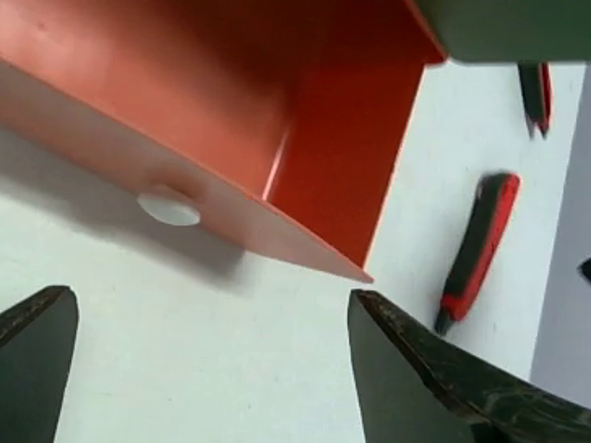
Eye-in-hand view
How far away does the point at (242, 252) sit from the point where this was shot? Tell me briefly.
Maybe 29.7 cm.

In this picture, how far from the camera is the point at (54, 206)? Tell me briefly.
About 21.0 cm.

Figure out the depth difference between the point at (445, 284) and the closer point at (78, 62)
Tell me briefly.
Roughly 29.8 cm.

